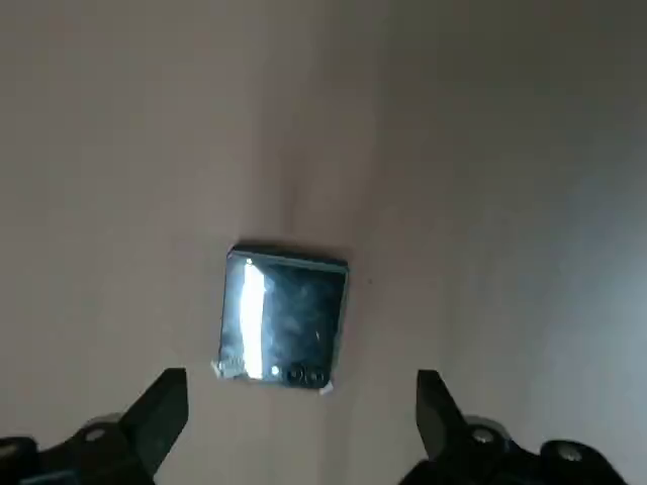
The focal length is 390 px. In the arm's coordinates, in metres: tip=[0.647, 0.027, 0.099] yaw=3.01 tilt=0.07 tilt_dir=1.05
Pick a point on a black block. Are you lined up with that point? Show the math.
Black block: pixel (283, 317)
Going straight down, the gripper lands at: (317, 304)
Gap right in the image ≈ -0.021 m
Gap up in the image ≈ -0.008 m
Image right, in the arm's axes = (cos(yaw), sin(yaw)) = (cos(3.01), sin(3.01)) = (-0.991, 0.131)
Image up, in the arm's axes = (-sin(yaw), cos(yaw)) = (-0.131, -0.991)
Move = gap right · image right + gap up · image up = -0.021 · (-0.991, 0.131) + (-0.008) · (-0.131, -0.991) = (0.022, 0.005) m
Target = tip + move = (0.647, 0.027) + (0.022, 0.005) = (0.669, 0.032) m
Distance to move = √(0.022² + 0.005²) = 0.023 m
Lined up (within 0.02 m)? 0.023 ≥ 0.02, so no
